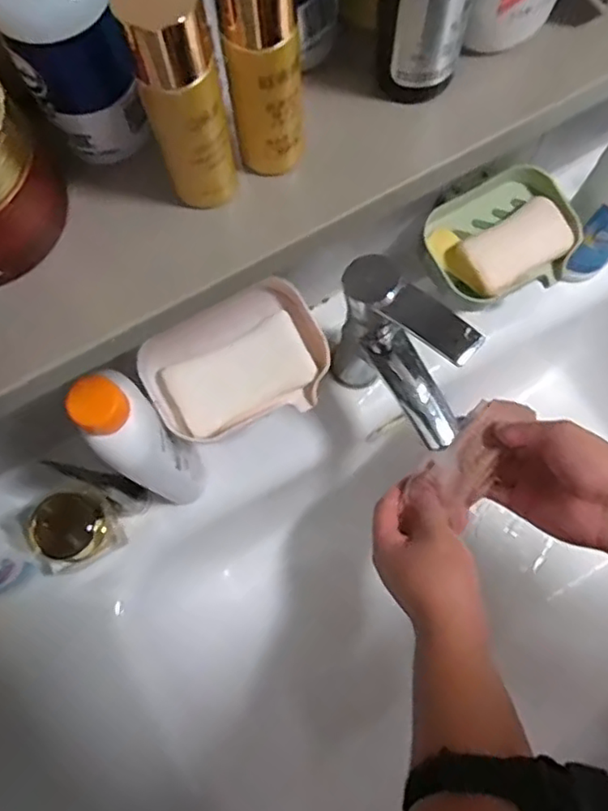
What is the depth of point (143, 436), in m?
0.408
